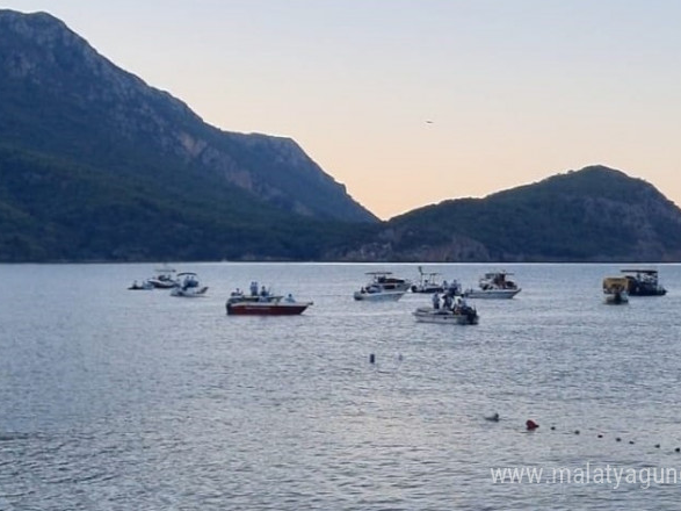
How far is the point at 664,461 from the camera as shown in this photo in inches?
1788

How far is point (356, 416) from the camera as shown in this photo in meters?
55.7

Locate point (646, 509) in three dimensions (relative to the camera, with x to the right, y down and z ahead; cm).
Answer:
(935, 775, 3838)

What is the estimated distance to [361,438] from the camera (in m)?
49.5

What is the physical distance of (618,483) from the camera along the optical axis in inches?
1648

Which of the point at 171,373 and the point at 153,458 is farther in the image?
the point at 171,373

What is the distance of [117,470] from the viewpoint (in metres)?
43.2

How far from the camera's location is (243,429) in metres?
51.7

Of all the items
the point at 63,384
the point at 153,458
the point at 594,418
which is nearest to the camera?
the point at 153,458

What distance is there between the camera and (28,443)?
157ft

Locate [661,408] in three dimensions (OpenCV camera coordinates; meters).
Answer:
(15.06, 7.16, 58.94)

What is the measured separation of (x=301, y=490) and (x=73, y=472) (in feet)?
27.3

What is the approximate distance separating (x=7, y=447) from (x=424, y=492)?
16.6 metres

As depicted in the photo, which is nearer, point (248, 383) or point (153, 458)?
point (153, 458)

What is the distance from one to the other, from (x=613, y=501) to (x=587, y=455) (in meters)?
7.25

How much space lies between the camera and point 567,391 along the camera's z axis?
215 feet

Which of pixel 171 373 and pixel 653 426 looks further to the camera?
pixel 171 373

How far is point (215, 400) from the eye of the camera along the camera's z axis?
60.9 metres

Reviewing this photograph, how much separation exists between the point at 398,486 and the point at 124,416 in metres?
18.3

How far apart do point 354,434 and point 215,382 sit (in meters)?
19.6

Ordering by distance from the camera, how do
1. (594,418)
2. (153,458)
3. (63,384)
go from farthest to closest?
(63,384), (594,418), (153,458)

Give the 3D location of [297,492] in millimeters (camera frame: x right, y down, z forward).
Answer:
(-1385, 7650, 40039)

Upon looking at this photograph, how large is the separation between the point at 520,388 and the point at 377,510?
98.6ft
